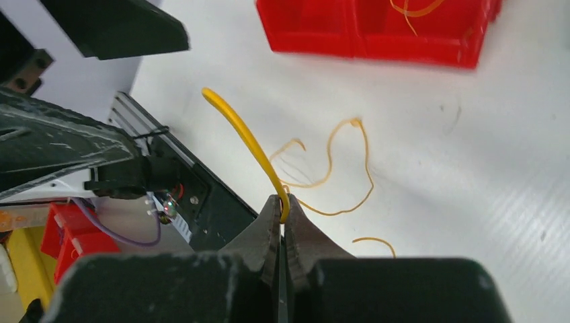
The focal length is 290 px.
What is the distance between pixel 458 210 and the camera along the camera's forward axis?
283 millimetres

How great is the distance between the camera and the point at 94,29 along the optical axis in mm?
173

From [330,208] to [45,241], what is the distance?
76.2 centimetres

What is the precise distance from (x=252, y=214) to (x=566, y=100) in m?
0.372

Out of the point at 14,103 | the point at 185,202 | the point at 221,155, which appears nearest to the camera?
the point at 14,103

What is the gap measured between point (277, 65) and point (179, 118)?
23.7 centimetres

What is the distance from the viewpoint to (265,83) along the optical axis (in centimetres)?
43.0

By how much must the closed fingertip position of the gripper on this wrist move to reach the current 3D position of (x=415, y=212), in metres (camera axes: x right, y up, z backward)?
(0.140, -0.035, -0.156)

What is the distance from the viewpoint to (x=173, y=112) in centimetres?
56.3

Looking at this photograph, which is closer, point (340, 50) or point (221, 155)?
point (340, 50)

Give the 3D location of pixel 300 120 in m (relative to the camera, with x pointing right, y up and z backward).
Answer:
(0.021, 0.056, -0.393)

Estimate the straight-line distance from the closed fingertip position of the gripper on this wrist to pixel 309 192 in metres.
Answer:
0.234

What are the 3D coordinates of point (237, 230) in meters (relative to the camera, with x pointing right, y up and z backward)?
(-0.073, -0.106, -0.451)

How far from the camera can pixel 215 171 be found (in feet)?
1.596

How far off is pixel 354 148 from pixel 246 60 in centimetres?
22.9

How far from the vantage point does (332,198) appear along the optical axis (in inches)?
14.23

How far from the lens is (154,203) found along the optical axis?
0.566 meters

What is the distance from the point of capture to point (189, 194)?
51.5cm

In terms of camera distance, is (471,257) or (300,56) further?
(300,56)

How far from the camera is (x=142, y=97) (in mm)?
637

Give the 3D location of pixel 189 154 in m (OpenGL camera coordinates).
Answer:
(-0.175, 0.014, -0.530)

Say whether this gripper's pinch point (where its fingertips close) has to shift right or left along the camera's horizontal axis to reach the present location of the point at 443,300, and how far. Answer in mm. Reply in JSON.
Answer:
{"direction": "right", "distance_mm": 18}

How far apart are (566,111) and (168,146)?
561mm

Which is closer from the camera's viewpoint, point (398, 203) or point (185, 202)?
point (398, 203)

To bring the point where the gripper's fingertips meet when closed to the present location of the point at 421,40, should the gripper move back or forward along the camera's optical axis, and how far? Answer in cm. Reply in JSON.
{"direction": "forward", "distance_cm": 11.8}

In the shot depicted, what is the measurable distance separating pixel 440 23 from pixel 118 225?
2.369 feet

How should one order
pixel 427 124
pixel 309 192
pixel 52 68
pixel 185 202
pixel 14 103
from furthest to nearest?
pixel 52 68
pixel 185 202
pixel 309 192
pixel 427 124
pixel 14 103
